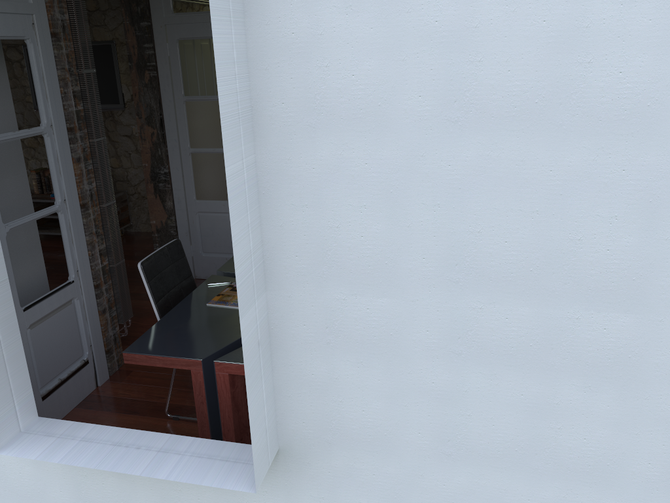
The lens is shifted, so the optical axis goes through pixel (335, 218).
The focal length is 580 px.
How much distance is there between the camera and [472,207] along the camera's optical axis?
5.08 feet

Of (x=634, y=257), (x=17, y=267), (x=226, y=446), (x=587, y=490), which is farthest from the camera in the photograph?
(x=17, y=267)

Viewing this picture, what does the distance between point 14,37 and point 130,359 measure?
1.69m

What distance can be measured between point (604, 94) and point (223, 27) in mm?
939

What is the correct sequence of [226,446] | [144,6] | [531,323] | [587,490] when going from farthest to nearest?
[144,6] > [226,446] > [587,490] > [531,323]

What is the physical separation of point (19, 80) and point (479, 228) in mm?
6515

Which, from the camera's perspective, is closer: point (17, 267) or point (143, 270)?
point (143, 270)

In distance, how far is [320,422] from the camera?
6.12ft

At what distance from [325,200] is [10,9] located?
2181 millimetres

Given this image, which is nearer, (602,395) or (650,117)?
(650,117)

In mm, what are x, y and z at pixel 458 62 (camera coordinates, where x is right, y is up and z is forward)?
(309, 392, 1451)

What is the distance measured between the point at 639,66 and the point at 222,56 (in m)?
0.99

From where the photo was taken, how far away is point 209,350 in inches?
104

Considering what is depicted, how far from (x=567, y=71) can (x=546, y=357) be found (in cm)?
78

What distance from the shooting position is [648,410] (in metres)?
1.59

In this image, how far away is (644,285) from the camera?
4.92ft

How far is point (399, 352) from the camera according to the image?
1.72m

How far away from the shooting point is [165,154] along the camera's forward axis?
496cm

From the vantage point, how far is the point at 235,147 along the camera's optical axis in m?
1.51

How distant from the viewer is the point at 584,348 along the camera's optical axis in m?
1.59

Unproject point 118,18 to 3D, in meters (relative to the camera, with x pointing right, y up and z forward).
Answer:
(-2.25, 2.08, 6.01)

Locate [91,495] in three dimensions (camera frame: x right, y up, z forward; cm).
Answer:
(-93, -106, 221)

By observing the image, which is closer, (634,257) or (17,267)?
(634,257)
